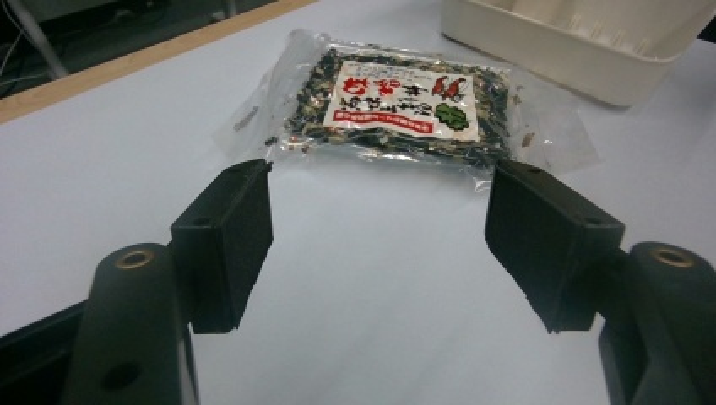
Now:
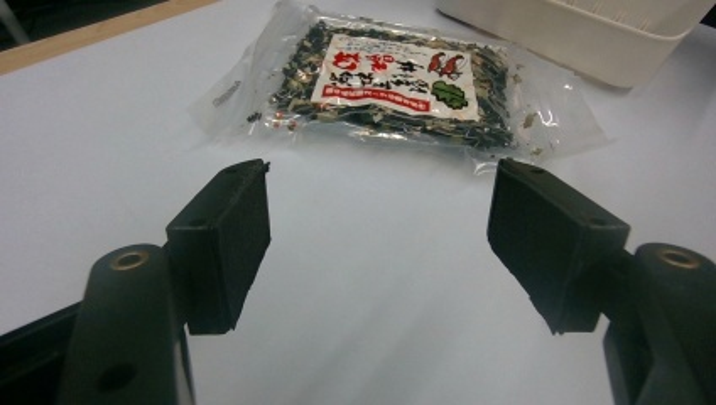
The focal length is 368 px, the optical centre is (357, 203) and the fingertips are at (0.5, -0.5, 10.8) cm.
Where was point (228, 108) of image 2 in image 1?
[247, 133]
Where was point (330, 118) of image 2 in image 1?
[340, 141]
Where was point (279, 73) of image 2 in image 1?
[293, 99]
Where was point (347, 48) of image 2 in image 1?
[356, 74]
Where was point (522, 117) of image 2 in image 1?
[521, 137]
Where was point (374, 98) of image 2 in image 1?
[380, 122]
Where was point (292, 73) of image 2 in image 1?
[306, 99]
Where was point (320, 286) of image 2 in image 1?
[327, 293]
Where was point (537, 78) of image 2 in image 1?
[536, 99]
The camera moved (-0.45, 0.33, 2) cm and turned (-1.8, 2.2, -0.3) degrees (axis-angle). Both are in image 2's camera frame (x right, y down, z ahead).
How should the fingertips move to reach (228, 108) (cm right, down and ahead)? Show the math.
In image 1: (247, 133)
Lens distortion: small, but the point shifts too little to triangulate reliably
Depth ≈ 26.6 cm
Right of the camera = (x − centre x) × depth ÷ focal length = (228 − 357) × 26.6 ÷ 368 = -9.3 cm
Down from the camera = (y − centre y) × depth ÷ focal length = (108 − 203) × 26.6 ÷ 368 = -6.9 cm
From the fingertips = (right, down, depth) − fingertips = (-9.3, -6.9, 26.6) − (0.5, -0.5, 10.8) = (-9.8, -6.4, 15.8) cm
Between the fingers? no
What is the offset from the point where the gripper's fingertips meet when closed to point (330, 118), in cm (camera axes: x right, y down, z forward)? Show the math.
In image 1: (340, 141)
Lens distortion: small
Corrected for the turn = (340, 141) rotated by (1.8, -2.2, 0.3) degrees = (326, 129)
Disparity in y = 129 − 118 = 11 px
Pixels from centre = 129 − 203 = -74 px
Depth = (focal length × move down − pixels from centre × move ahead) ÷ disparity = (368 × 0.33 − (-74) × 2) ÷ 11 = (121.44 − (-148)) ÷ 11 = 269.44 ÷ 11 = 24.5 cm
Right of the camera = (x − centre x) × depth ÷ focal length = (330 − 357) × 24.5 ÷ 368 = -1.8 cm
Down from the camera = (y − centre y) × depth ÷ focal length = (118 − 203) × 24.5 ÷ 368 = -5.7 cm
From the fingertips = (right, down, depth) − fingertips = (-1.8, -5.7, 24.5) − (0.5, -0.5, 10.8) = (-2.3, -5.2, 13.7) cm
Between the fingers? no
